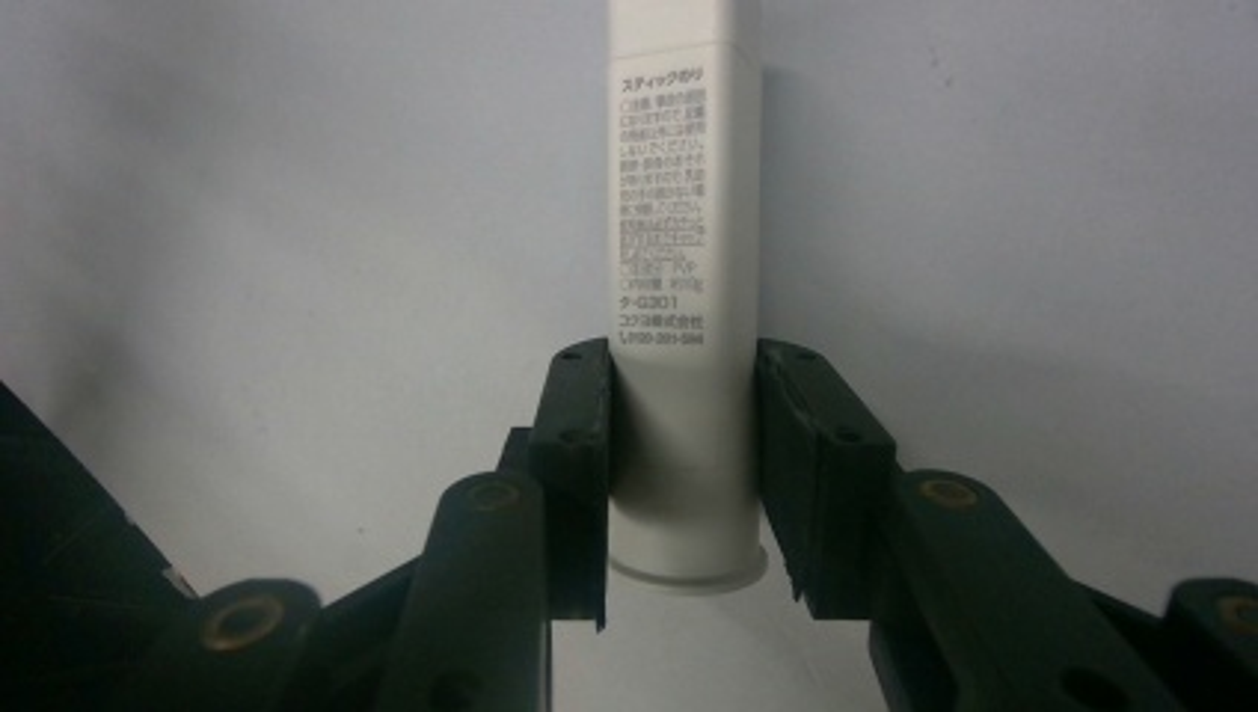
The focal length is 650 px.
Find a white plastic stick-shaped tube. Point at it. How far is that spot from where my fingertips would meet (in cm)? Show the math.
Where the fingertips would meet: at (678, 392), depth: about 11.2 cm
White plastic stick-shaped tube: at (683, 93), depth: about 8.7 cm
Forward = object depth - fingertip depth = 8.7 - 11.2 = -2.5 cm
Right of the fingertips: about -0.1 cm
Down from the fingertips: about -4.2 cm
Distance = sqrt(forward^2 + right^2 + down^2) = sqrt((-2.5)^2 + (-0.1)^2 + (-4.2)^2) = 4.9 cm
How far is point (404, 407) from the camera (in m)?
0.17
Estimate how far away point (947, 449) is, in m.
0.10
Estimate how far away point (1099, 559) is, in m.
0.09
